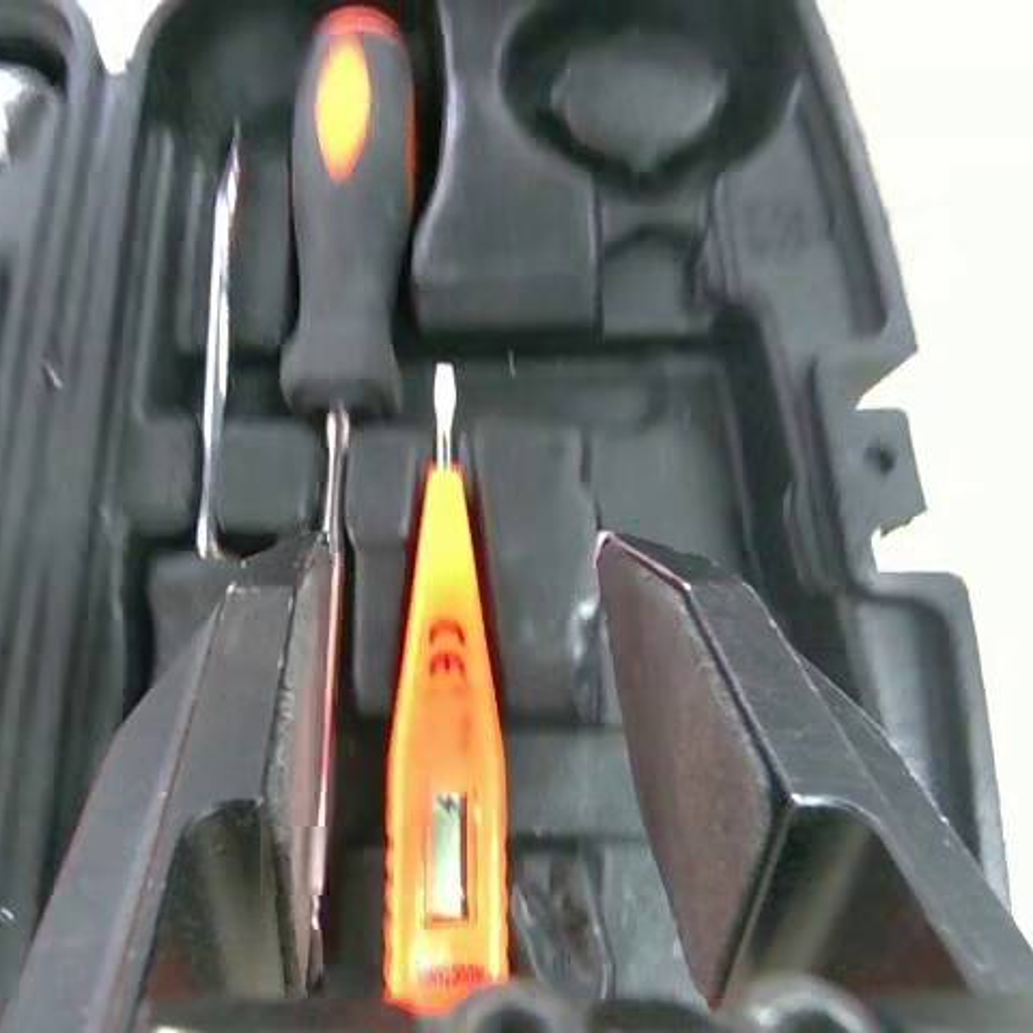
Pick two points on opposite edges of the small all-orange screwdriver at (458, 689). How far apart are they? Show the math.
Real size ≈ 1.5 cm
Opposite edges: (397, 689), (496, 689)
Apparent size = 496 - 397 = 99 px
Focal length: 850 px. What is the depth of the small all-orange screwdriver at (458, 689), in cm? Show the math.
Distance = focal length * real size / apparent size = 850 * 1.5 / 99 = 12.9 cm
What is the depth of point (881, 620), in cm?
12.5
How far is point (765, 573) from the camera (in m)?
0.147
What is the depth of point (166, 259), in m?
0.165
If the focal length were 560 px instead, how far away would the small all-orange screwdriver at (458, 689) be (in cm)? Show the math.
Distance = focal length * real size / apparent size = 560 * 1.5 / 99 = 8.5 cm
